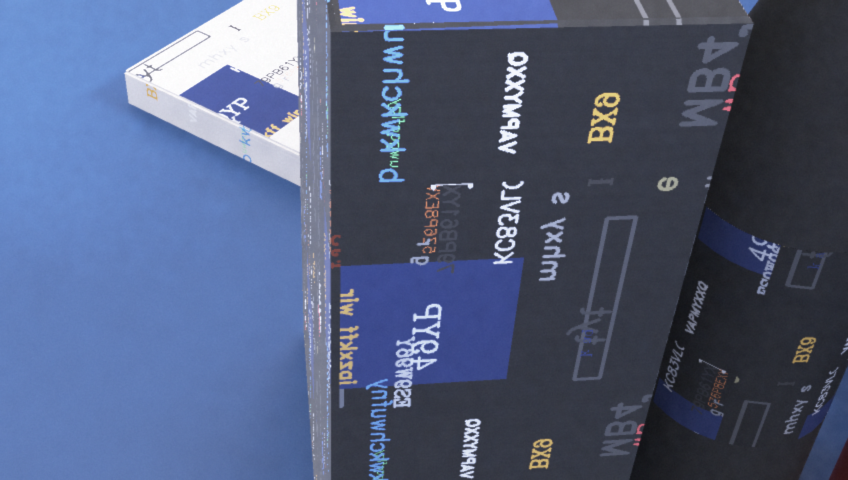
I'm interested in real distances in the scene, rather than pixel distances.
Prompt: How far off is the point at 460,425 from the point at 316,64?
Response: 77 mm.

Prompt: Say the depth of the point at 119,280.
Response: 430 mm.

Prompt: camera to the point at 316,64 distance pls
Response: 220 mm.

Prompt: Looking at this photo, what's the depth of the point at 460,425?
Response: 233 mm.

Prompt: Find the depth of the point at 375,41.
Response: 172 mm.

